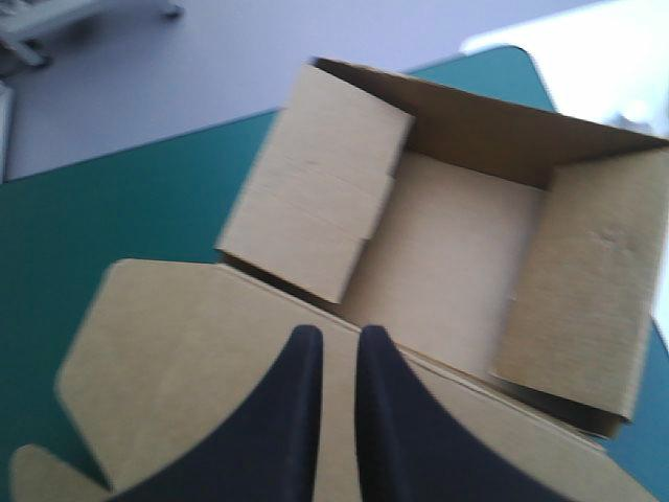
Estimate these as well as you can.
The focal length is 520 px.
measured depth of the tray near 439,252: 470 millimetres
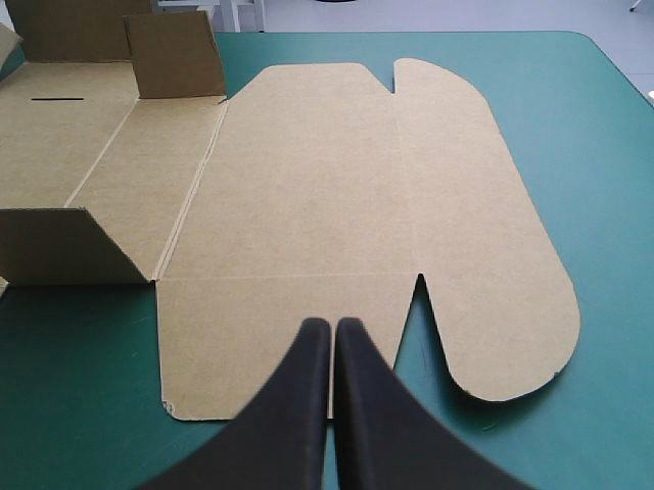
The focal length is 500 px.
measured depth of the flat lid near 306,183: 439 millimetres
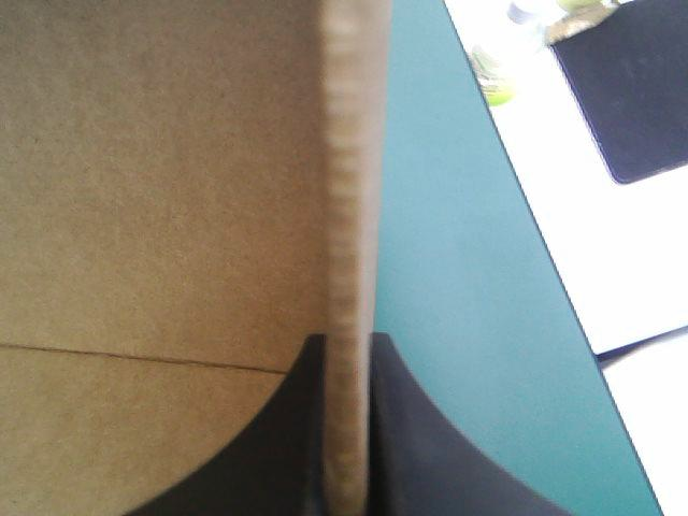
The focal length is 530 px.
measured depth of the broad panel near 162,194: 178 millimetres
